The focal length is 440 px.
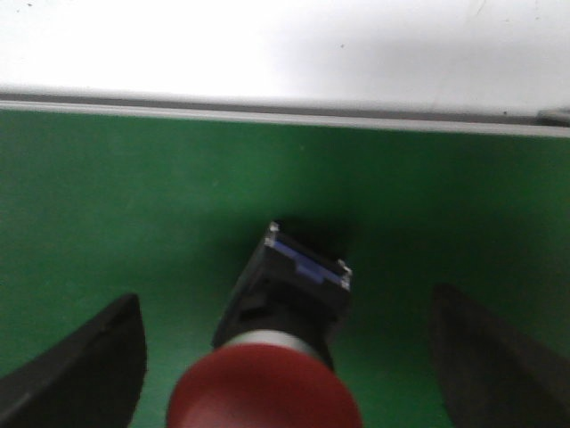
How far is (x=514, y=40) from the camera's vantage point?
0.190 metres

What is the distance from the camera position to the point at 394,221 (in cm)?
14.5

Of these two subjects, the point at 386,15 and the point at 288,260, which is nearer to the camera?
the point at 288,260

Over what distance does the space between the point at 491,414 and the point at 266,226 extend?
85mm

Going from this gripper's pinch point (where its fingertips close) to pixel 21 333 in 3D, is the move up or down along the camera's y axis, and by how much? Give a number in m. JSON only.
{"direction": "down", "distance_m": 0.019}

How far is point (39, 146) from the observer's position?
153 mm

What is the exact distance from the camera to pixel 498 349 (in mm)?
83

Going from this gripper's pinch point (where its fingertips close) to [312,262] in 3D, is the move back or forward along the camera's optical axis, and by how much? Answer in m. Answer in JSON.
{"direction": "forward", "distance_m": 0.025}

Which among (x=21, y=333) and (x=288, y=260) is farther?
(x=21, y=333)

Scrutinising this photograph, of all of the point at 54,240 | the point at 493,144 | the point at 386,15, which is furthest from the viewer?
the point at 386,15

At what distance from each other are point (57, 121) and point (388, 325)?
133 mm

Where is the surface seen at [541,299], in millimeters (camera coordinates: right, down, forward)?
(87, 32, 148)

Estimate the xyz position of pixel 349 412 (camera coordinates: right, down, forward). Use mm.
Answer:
(15, 46, 97)

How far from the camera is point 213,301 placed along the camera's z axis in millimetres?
158

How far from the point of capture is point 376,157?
0.141 metres

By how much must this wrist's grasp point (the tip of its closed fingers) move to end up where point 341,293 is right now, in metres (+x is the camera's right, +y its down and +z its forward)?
(0.016, -0.004, 0.021)

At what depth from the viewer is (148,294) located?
0.160m

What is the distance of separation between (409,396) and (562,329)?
0.057m

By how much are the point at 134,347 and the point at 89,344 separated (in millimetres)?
21

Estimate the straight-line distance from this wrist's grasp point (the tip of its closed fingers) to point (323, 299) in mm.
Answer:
19

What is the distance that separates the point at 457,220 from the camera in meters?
0.144

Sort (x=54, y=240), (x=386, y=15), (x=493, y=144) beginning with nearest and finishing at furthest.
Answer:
(x=493, y=144), (x=54, y=240), (x=386, y=15)

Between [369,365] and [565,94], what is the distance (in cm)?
14.4

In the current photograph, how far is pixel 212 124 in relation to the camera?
142mm

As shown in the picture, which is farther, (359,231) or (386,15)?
(386,15)

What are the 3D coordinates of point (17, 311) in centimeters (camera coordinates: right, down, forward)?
(-10.2, 4.2, 17.1)
